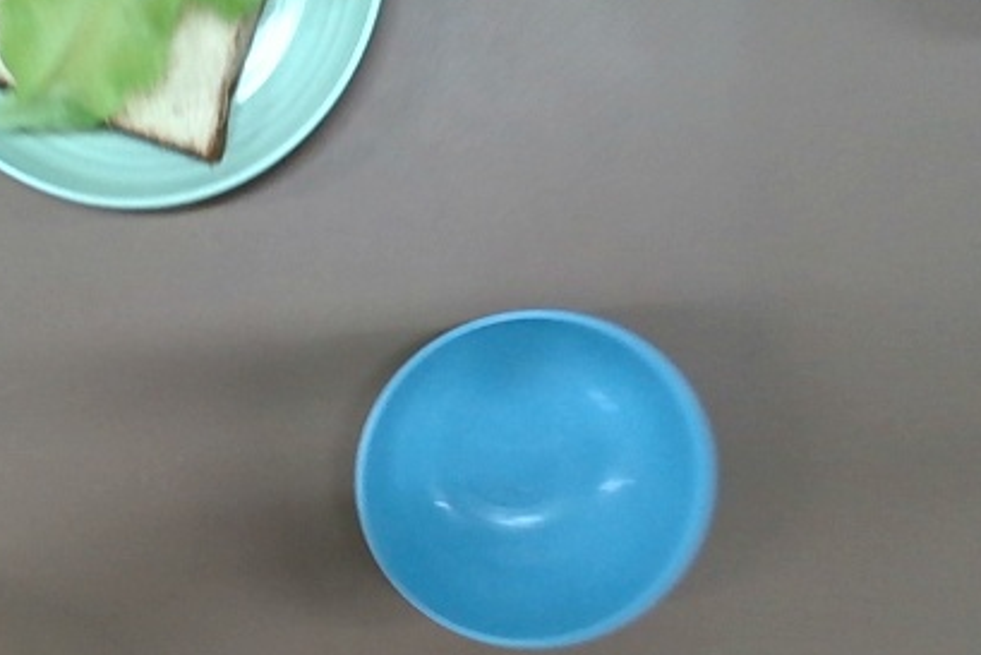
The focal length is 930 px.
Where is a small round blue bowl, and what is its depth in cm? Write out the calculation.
Position in the image: (536, 457)
Edges: (356, 478), (715, 478)
Span in pixels = 715 - 356 = 359 px
Real span: about 13.8 cm
Depth = focal length * real span / span in pixels = 930 * 13.8 / 359 = 35.7 cm
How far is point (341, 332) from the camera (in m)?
0.40
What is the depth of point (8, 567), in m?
0.43
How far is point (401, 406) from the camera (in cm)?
36.4
